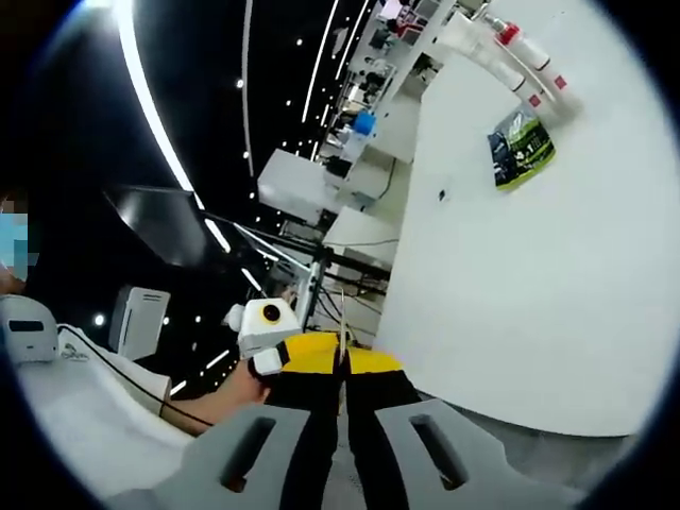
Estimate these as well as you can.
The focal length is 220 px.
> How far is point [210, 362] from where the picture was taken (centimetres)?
416.4
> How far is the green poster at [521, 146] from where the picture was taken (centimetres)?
22.3
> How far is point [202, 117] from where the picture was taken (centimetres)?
215.5
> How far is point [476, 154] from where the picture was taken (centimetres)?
34.9
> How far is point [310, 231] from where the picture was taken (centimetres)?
569.9
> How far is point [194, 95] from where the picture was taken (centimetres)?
176.8
